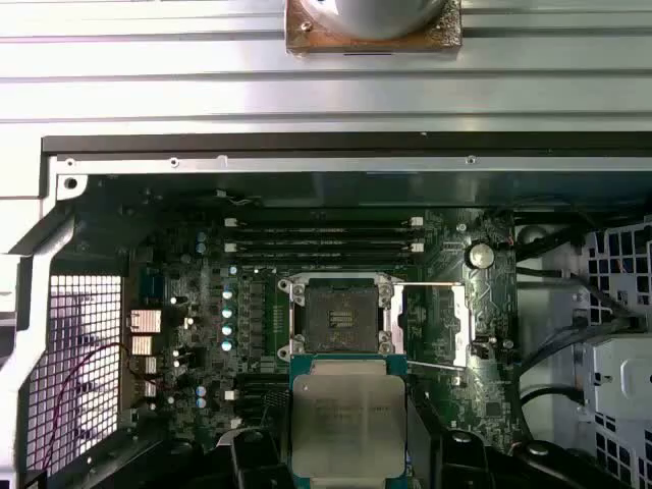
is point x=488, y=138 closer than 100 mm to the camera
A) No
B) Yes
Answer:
A)
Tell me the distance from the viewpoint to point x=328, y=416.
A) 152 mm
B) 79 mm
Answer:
A)
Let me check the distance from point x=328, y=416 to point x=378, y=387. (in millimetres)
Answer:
22 mm.
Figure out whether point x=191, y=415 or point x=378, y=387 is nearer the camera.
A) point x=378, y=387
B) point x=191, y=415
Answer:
A)
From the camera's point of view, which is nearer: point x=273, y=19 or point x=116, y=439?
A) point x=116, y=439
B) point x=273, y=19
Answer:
A)
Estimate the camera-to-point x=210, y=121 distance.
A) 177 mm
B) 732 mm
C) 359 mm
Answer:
C)
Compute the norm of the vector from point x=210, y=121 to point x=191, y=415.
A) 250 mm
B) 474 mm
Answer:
A)
